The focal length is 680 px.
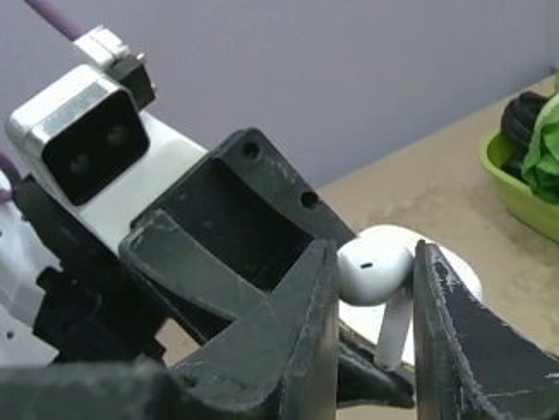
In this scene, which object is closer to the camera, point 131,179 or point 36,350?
point 131,179

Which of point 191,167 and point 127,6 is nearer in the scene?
point 191,167

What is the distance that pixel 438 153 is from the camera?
89.7 cm

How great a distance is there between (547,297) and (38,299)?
1.538ft

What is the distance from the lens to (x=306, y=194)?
0.929 feet

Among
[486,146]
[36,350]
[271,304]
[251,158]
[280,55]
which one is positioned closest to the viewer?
[271,304]

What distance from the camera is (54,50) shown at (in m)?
0.751

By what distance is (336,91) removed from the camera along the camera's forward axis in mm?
890

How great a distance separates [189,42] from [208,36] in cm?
2.2

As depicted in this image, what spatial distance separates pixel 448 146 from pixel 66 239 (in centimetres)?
64.9

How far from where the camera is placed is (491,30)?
3.093 ft

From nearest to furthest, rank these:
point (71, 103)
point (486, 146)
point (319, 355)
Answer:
point (319, 355) → point (71, 103) → point (486, 146)

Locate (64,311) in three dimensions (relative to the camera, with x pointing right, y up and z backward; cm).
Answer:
(-11.9, -5.6, -40.3)

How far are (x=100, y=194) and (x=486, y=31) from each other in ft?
2.606

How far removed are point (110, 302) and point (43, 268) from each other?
43mm

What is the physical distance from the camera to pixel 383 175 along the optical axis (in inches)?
35.12

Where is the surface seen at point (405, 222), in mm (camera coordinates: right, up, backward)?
(152, -14, -802)

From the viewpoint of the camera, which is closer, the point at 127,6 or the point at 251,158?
the point at 251,158

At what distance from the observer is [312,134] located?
90.7 cm

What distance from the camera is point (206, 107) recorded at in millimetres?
830

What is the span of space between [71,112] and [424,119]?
77.0cm

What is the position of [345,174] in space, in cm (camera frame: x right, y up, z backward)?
(9.5, 5.1, -95.5)

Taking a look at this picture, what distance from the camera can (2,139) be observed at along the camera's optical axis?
0.772 meters
